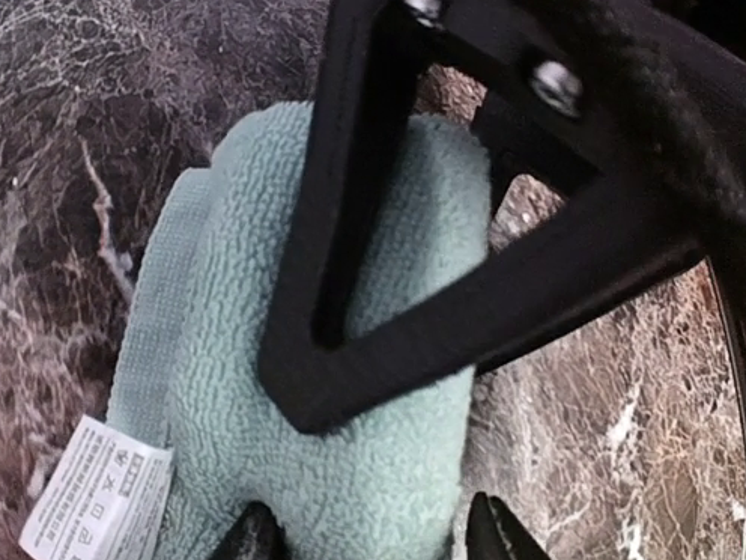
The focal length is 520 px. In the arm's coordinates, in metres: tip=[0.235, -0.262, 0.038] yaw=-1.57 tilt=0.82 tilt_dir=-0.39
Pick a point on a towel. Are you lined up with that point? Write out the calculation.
Towel: pixel (363, 497)
Where the gripper would land, going straight down: (377, 524)
Offset right in the image ≈ -0.009 m
Offset up in the image ≈ 0.008 m
Image right, in the arm's axes = (cos(yaw), sin(yaw)) = (cos(-1.57), sin(-1.57)) = (0.001, -1.000)
Image up, in the arm's axes = (-sin(yaw), cos(yaw)) = (1.000, 0.001)
Move = offset right × image right + offset up × image up = -0.009 × (0.001, -1.000) + 0.008 × (1.000, 0.001) = (0.008, 0.009) m
New position = tip + move = (0.235, -0.262) + (0.008, 0.009) = (0.243, -0.253) m
Length of the move = √(0.008² + 0.009²) = 0.012 m
Lined up (within 0.02 m)? 0.012 < 0.02, so yes
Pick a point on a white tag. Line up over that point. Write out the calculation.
White tag: pixel (92, 527)
Where the gripper would land, going straight down: (377, 524)
Offset right in the image ≈ -0.054 m
Offset up in the image ≈ -0.001 m
Image right, in the arm's axes = (cos(yaw), sin(yaw)) = (cos(-1.57), sin(-1.57)) = (0.001, -1.000)
Image up, in the arm's axes = (-sin(yaw), cos(yaw)) = (1.000, 0.001)
Move = offset right × image right + offset up × image up = -0.054 × (0.001, -1.000) + (-0.001) × (1.000, 0.001) = (-0.001, 0.054) m
New position = tip + move = (0.235, -0.262) + (-0.001, 0.054) = (0.234, -0.208) m
Length of the move = √((-0.001)² + 0.054²) = 0.054 m
Lined up already (within 0.02 m)? 0.054 ≥ 0.02, so no
